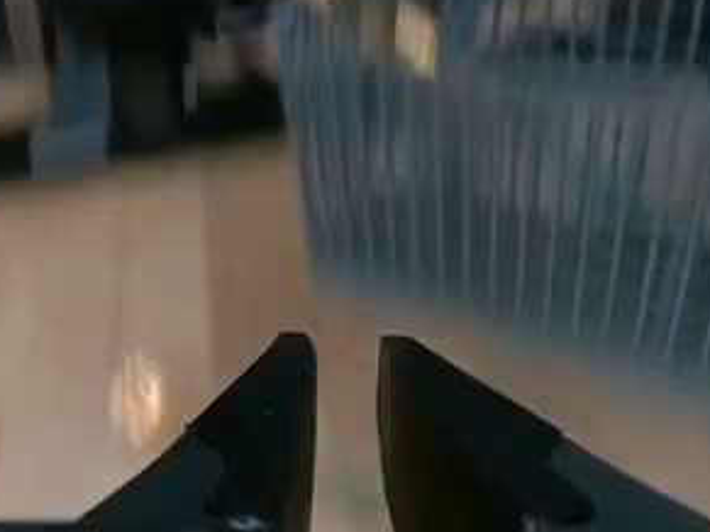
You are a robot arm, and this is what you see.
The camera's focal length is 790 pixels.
Q: Depth to the point at (606, 20), please.
A: 13.9 inches
Q: The point at (179, 503) vs the point at (54, 203): is the first one nearer the camera?
A: yes
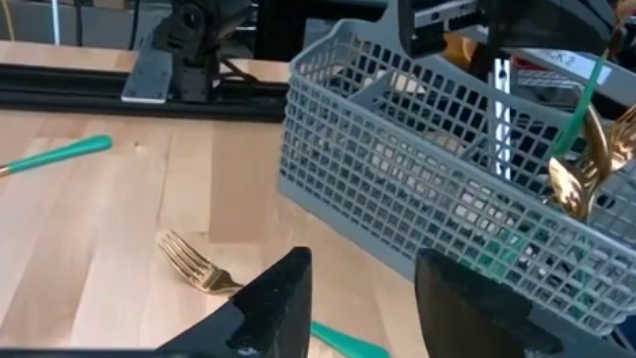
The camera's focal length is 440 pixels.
Q: Depth to the point at (18, 57), please.
A: 22.9 inches
Q: The point at (243, 343) vs the point at (41, 292): is the first one nearer the camera?
A: yes
